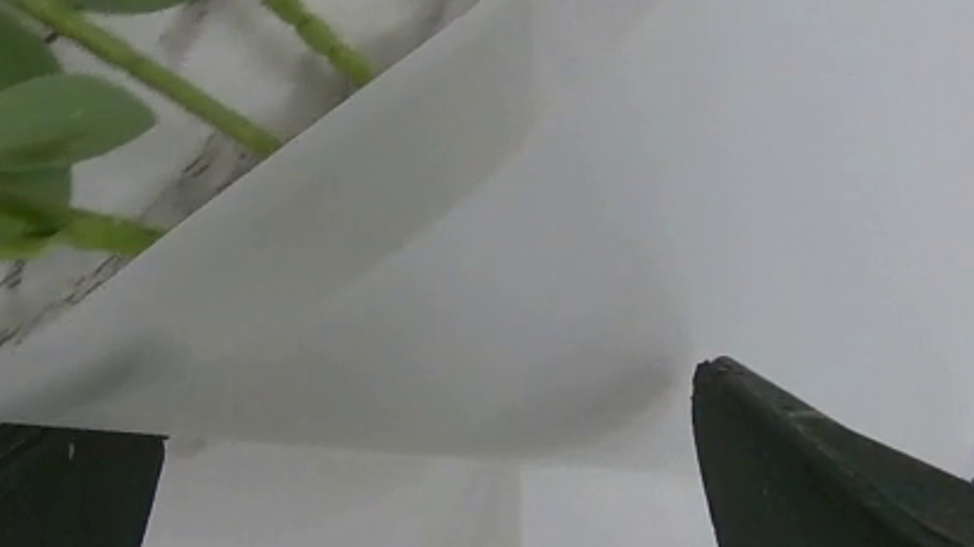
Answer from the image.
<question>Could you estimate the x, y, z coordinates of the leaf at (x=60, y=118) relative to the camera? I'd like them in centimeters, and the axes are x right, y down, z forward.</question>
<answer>-6.6, -2.3, 15.2</answer>
